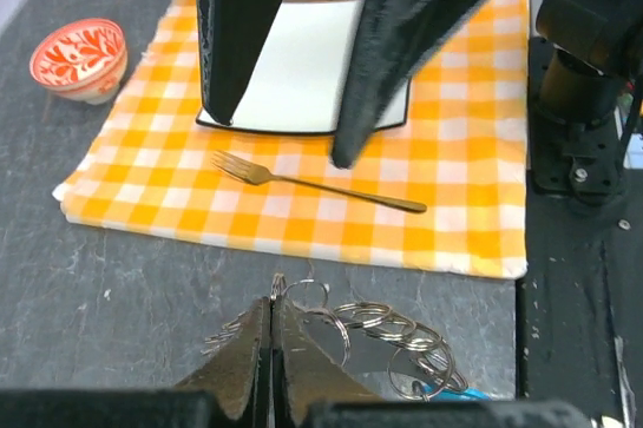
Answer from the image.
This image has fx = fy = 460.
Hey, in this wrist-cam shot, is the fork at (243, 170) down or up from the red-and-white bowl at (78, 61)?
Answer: Down
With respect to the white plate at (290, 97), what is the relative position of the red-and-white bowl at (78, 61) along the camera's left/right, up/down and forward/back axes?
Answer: 10.3 inches left, then 2.8 inches up, then 3.1 inches forward
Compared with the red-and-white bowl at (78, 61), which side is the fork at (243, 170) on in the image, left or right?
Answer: Right
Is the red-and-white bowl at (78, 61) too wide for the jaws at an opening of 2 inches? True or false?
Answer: True
